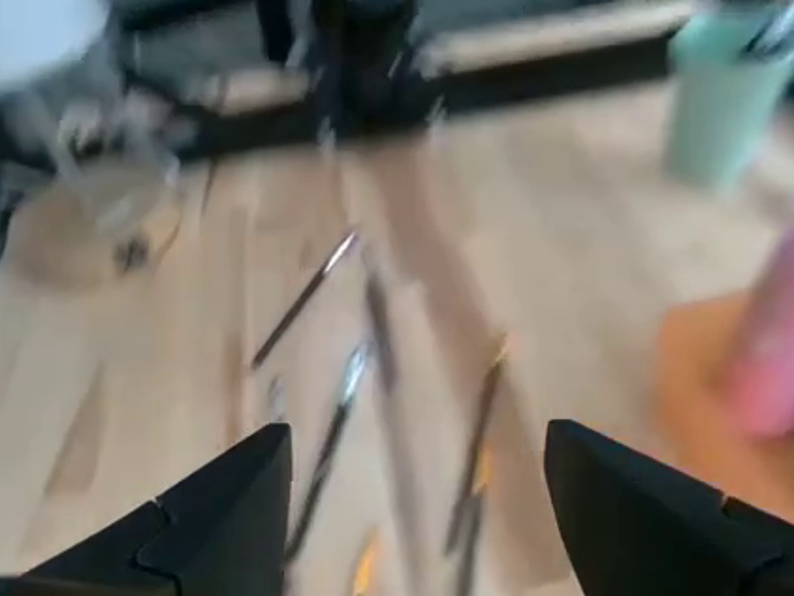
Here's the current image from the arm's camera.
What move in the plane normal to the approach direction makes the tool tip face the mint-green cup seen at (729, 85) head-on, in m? 0.235 metres right and 0.073 metres up, then it's aligned.
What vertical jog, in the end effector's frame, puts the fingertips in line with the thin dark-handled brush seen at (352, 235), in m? The up/down move of the end effector in its own frame that lines it up with the thin dark-handled brush seen at (352, 235) is 0.041 metres down.
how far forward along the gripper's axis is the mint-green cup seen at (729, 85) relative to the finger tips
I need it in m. Something like 0.357 metres.
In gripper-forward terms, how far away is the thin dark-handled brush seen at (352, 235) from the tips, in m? About 0.403 metres along the axis.
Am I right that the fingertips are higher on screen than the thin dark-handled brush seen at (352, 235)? No.
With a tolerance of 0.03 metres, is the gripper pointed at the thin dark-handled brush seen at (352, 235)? no
